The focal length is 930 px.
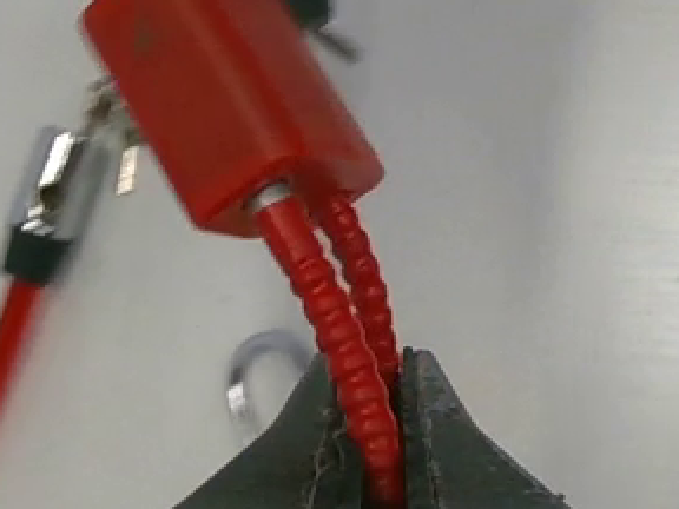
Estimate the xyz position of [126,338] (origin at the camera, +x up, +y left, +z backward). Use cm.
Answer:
(-3.2, 8.1, -35.9)

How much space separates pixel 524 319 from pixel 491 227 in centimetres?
3.2

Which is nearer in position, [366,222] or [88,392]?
[366,222]

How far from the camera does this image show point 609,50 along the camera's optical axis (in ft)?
0.96

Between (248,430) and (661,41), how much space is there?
191 millimetres

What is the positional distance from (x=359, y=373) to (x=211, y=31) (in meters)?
0.05

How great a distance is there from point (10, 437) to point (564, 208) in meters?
0.24

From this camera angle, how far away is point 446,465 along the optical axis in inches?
3.69

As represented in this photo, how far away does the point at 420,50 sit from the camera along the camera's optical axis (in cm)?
32.0

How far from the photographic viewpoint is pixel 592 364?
282mm

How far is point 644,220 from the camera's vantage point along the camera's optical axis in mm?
281

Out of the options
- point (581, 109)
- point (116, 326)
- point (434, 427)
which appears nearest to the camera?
point (434, 427)

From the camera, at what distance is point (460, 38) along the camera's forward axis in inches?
12.39

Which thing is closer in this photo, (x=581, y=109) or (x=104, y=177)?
(x=581, y=109)

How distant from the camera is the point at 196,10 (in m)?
0.12

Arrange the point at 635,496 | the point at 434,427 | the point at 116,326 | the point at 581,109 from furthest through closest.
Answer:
1. the point at 116,326
2. the point at 581,109
3. the point at 635,496
4. the point at 434,427

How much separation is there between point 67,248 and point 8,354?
48 millimetres

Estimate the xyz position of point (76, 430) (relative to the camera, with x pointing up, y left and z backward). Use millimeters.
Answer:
(-68, 102, -364)

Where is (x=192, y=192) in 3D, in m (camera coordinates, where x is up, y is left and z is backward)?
(0.008, 0.018, -0.115)

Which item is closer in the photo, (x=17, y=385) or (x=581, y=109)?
(x=581, y=109)

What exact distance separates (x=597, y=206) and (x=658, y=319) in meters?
0.04

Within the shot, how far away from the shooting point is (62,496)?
1.189 feet

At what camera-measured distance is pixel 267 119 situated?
4.38 inches
